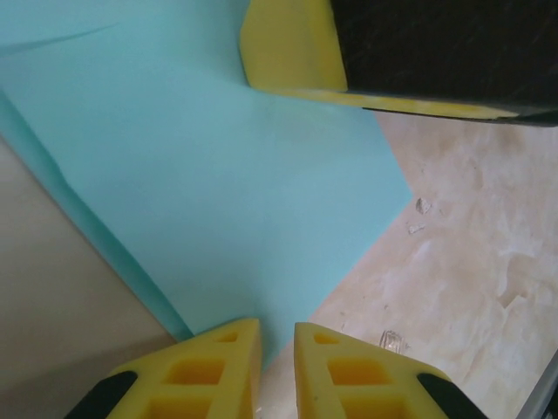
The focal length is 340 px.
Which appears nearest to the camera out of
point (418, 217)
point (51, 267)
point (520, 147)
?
point (51, 267)

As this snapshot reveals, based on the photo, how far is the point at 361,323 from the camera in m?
0.120

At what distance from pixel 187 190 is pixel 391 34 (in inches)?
2.24

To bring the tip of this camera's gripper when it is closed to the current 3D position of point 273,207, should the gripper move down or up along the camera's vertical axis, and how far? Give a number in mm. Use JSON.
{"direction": "up", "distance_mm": 36}

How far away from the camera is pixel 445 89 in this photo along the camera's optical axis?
0.049m

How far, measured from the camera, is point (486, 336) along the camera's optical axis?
17.3 centimetres

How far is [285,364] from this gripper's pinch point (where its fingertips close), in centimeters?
1.5

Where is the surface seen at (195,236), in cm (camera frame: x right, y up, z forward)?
(-2.0, -0.6, 8.7)

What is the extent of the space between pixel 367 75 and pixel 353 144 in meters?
0.065

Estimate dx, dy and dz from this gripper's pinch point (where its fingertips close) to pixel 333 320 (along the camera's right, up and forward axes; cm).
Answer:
(1.9, -0.1, 1.9)

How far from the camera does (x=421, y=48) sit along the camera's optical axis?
0.047 metres

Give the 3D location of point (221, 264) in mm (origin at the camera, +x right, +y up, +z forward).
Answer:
(-14, -14, 91)

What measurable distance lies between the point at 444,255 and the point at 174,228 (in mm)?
119

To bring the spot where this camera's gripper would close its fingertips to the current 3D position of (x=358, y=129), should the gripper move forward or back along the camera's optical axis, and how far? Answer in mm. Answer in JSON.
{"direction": "forward", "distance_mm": 24}

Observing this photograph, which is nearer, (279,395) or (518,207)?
(279,395)

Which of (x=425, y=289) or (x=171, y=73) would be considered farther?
(x=425, y=289)

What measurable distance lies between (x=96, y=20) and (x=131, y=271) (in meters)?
0.055

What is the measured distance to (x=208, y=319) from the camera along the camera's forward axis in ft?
0.292

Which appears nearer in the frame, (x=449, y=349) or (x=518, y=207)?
(x=449, y=349)

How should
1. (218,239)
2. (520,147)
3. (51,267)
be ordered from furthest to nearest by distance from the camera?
(520,147)
(218,239)
(51,267)

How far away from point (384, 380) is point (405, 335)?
0.078 metres

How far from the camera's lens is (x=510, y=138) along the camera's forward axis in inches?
7.20

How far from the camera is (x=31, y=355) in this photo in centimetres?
6.8

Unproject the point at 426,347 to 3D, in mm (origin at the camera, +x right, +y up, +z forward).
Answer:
(65, -57, 143)

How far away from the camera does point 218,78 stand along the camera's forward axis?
0.089 m

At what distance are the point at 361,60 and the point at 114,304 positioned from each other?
0.230ft

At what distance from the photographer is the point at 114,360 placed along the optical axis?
77mm
